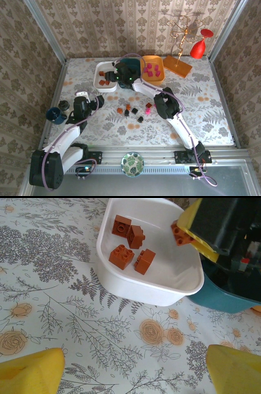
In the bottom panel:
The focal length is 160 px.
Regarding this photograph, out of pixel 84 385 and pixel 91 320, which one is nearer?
pixel 84 385

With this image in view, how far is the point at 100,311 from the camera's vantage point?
22.8cm

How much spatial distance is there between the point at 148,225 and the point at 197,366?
1.014ft

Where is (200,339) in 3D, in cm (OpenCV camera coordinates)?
(11.4, 7.3, 26.4)

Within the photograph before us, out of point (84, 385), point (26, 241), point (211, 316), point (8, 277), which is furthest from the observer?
point (211, 316)

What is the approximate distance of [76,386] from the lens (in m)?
0.17

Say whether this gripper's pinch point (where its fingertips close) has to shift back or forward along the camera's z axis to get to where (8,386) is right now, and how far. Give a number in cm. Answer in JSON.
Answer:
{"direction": "back", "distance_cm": 3.7}

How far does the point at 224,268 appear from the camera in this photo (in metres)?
0.22

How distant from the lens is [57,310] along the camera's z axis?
0.21 metres

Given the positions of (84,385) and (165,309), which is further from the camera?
(165,309)

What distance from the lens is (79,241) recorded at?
0.924 feet

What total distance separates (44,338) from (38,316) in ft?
0.10

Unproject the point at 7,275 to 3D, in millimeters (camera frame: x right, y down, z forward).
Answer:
(-164, -28, 207)

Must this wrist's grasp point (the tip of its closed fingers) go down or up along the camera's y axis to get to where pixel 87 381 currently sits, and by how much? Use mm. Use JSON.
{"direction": "down", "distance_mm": 62}

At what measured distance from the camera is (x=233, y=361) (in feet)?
0.23

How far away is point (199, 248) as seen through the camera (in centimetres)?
22.9

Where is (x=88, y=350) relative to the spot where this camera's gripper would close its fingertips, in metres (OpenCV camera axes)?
(-0.056, 0.032, 0.102)

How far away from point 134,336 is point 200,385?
0.384 ft

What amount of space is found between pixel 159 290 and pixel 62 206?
0.884 ft

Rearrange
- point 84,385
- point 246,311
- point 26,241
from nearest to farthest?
1. point 84,385
2. point 26,241
3. point 246,311

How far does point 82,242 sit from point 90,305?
0.419 ft

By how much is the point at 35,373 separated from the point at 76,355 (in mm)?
127

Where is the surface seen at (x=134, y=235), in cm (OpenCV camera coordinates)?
(0.4, -11.3, 29.5)

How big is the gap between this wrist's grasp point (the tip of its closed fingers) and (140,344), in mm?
134

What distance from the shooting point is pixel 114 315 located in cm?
23.2

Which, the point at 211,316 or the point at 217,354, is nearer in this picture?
the point at 217,354

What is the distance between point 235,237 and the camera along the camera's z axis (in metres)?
0.16
